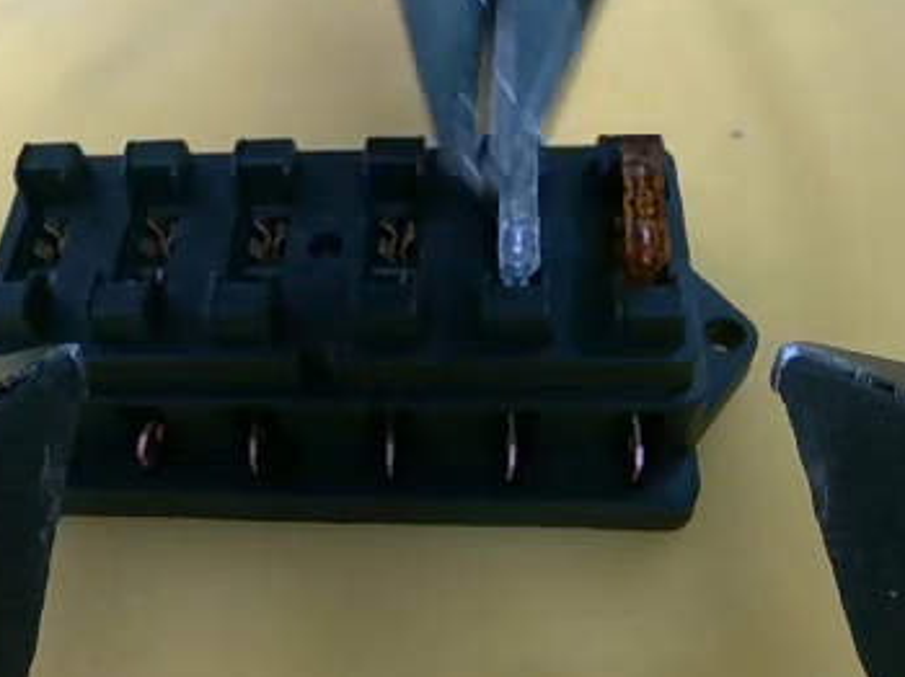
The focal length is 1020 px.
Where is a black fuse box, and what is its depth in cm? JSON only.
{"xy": [308, 344], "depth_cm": 11.9}
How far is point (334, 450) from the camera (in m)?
0.126
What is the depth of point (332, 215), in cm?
13.1
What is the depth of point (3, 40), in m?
0.201
